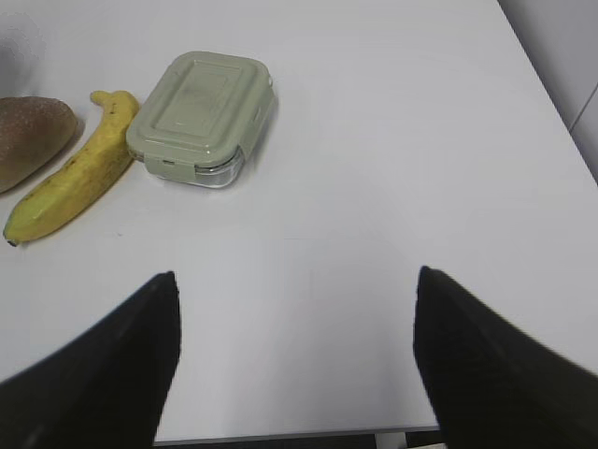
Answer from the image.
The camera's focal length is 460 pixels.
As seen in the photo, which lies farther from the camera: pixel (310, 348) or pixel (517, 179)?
pixel (517, 179)
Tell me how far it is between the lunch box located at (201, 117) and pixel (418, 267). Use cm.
22.5 cm
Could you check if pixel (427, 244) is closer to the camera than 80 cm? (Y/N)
Y
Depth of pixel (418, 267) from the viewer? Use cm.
37.4 cm
